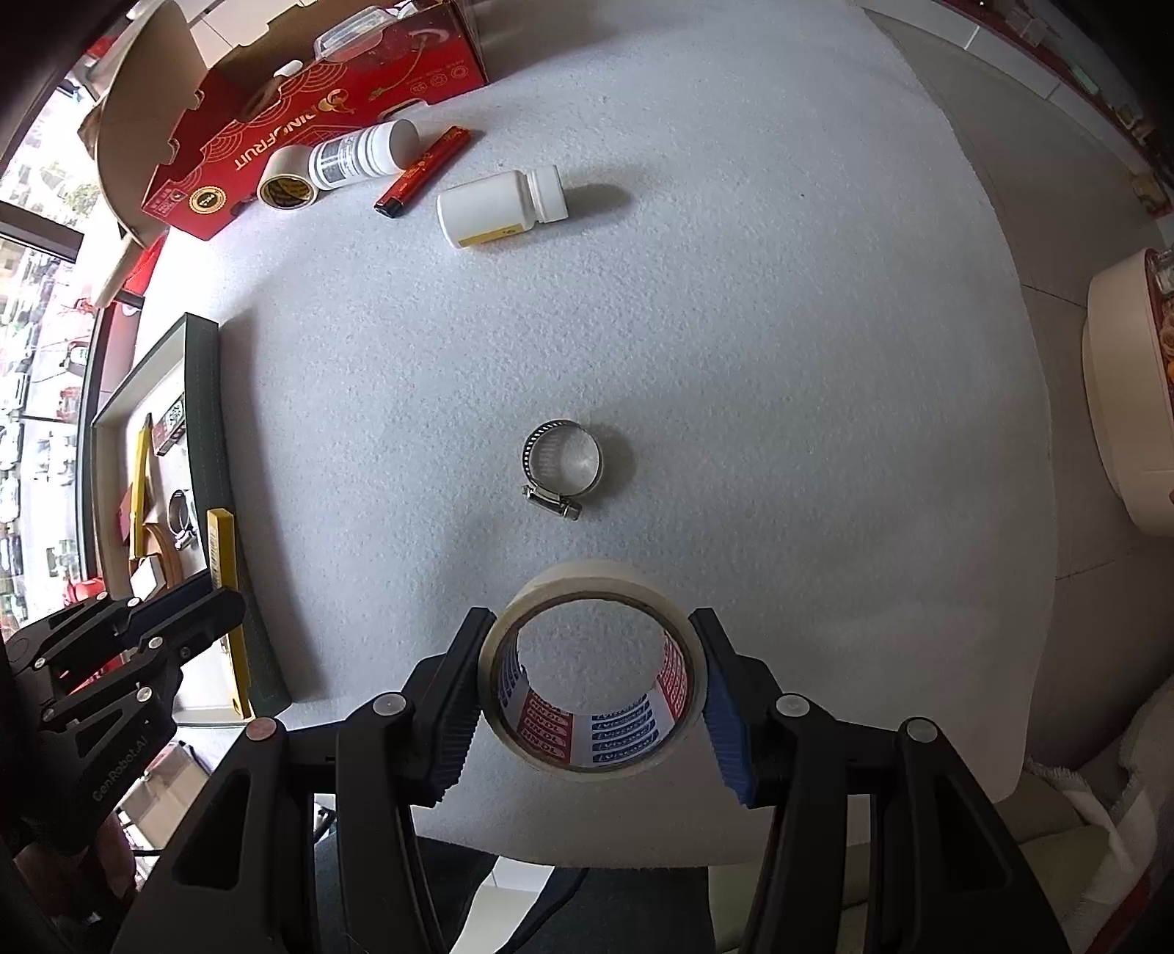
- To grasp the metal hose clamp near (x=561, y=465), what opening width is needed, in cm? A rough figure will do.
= 4
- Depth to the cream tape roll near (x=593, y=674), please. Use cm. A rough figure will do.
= 23
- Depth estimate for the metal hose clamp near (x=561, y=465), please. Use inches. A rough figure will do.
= 9
